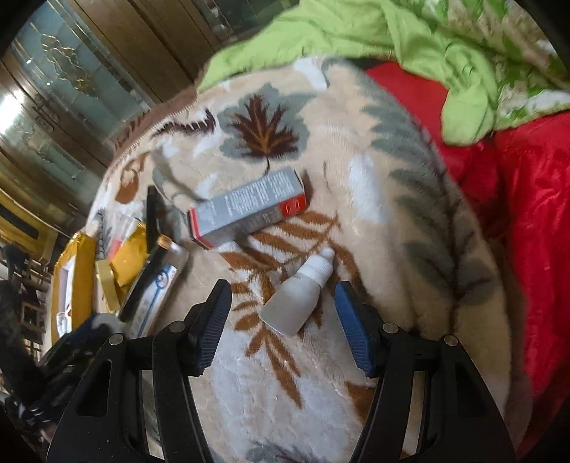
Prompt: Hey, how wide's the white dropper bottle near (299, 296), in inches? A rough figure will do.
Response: Probably around 1in.

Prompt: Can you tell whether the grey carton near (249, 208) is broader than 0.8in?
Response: Yes

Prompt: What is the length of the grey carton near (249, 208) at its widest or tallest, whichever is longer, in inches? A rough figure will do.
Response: About 4in.

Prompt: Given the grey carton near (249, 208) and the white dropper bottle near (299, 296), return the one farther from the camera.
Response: The grey carton, by depth.

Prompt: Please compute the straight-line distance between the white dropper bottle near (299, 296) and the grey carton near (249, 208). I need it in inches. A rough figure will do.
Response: 3in

